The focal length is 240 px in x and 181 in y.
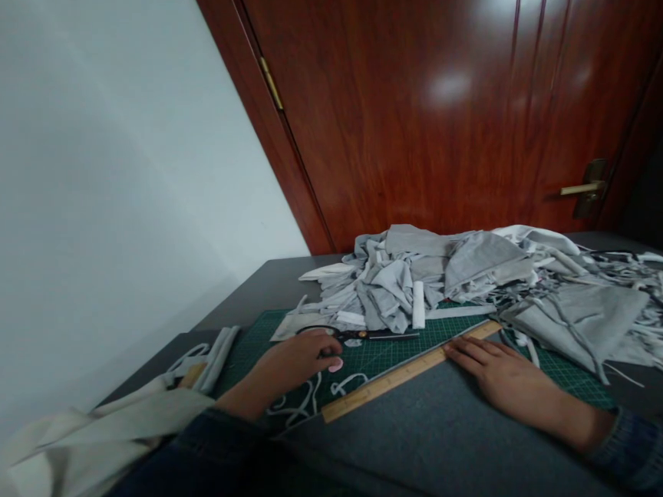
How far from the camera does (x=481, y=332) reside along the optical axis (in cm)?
36.3

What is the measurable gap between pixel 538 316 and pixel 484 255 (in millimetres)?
187

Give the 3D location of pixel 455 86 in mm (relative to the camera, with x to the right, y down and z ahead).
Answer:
(298, -530, 542)

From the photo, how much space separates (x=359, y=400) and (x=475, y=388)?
0.526 feet

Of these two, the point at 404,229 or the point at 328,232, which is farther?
the point at 328,232

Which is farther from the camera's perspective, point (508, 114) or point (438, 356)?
point (508, 114)

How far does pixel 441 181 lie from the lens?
66.7 centimetres

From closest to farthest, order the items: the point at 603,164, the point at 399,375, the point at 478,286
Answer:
the point at 399,375 → the point at 478,286 → the point at 603,164

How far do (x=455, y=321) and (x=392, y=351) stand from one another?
13.7 cm

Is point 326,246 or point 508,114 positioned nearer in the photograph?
point 508,114

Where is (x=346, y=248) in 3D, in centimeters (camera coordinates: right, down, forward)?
(5.6, 0.3, 88.4)

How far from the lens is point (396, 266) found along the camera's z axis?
0.523 m

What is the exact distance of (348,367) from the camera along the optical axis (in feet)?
1.284

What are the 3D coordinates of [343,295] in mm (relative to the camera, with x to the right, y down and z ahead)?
(28, 138, 545)

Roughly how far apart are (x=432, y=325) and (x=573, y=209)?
0.698 metres

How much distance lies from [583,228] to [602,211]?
0.083m

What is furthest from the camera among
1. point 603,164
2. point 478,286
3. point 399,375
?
point 603,164

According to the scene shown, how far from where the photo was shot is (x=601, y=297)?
12.05 inches

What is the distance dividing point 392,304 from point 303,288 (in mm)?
289

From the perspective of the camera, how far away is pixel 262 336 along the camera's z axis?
51.7cm

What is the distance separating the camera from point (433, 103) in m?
0.574

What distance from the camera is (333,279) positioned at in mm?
643

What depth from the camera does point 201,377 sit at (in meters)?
0.449
